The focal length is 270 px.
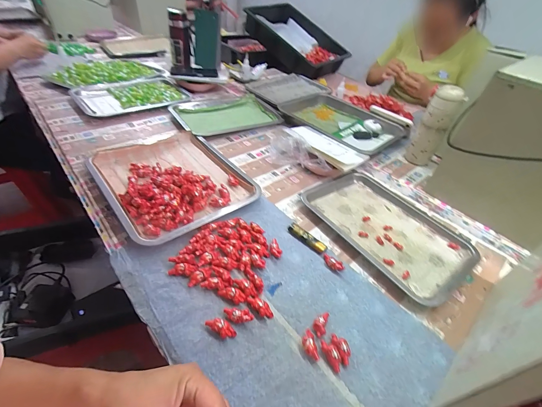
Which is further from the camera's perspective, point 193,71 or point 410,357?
point 193,71

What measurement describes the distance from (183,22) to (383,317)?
1.191 metres

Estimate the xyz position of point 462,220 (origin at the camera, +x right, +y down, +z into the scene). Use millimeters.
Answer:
(426, 37, 593)

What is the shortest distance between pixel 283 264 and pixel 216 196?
0.198 metres

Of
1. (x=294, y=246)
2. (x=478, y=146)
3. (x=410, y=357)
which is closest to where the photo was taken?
(x=410, y=357)

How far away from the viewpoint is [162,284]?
39.8 centimetres

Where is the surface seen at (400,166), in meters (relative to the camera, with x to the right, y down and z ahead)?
(0.356, -0.101, 0.736)

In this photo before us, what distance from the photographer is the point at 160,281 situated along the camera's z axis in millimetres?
403

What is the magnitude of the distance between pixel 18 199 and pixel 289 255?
1755mm

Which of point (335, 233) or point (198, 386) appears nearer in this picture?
point (198, 386)

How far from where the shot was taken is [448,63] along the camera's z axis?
102.5cm

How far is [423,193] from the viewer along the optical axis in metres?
0.661

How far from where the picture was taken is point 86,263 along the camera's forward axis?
27.36 inches

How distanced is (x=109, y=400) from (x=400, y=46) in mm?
1376

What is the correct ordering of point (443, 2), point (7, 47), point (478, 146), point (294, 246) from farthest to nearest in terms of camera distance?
point (7, 47)
point (443, 2)
point (478, 146)
point (294, 246)

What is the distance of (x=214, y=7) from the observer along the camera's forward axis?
99.2 centimetres

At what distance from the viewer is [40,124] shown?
69.4 cm

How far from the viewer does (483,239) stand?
22.08 inches

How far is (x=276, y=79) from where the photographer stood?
111.1 cm

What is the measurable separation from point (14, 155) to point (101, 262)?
2.451 feet

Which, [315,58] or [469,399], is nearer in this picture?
[469,399]

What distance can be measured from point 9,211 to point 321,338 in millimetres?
1929

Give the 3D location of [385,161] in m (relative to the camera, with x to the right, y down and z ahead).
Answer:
(0.323, -0.119, 0.750)
